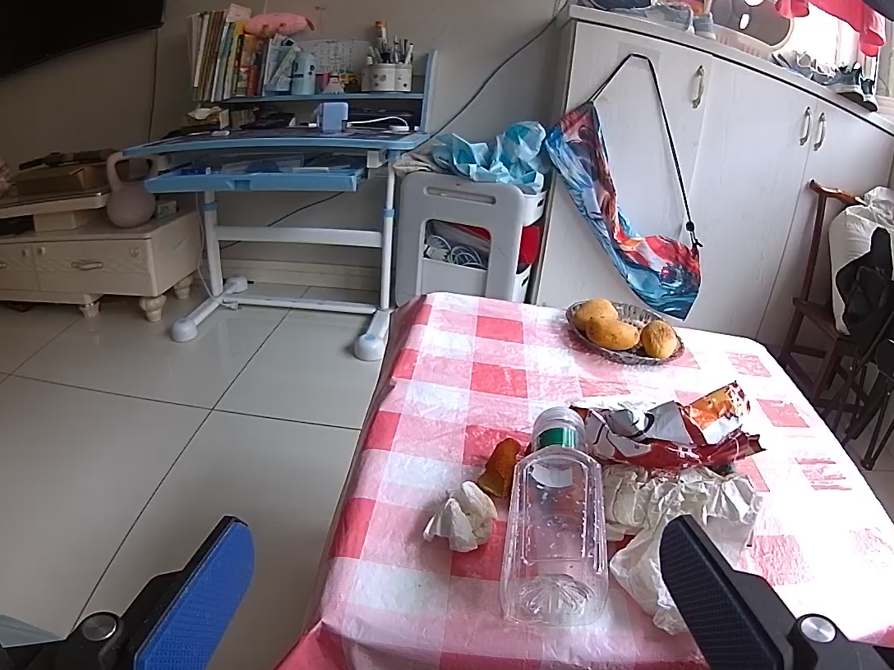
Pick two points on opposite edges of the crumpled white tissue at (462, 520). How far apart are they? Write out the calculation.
Actual size ~ 3.8 cm
Endpoints: (442, 505), (488, 539)
Size in pixels = sqrt((488 - 442)**2 + (539 - 505)**2) = 57 px
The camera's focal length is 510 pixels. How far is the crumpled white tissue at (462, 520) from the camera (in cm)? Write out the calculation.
Depth = focal length * actual size / size in pixels = 510 * 3.8 / 57 = 34.0 cm
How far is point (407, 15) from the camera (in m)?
1.236
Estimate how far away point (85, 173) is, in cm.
118.9
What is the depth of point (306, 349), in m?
1.353
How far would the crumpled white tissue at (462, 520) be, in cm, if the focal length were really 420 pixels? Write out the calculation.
Depth = focal length * actual size / size in pixels = 420 * 3.8 / 57 = 28.0 cm
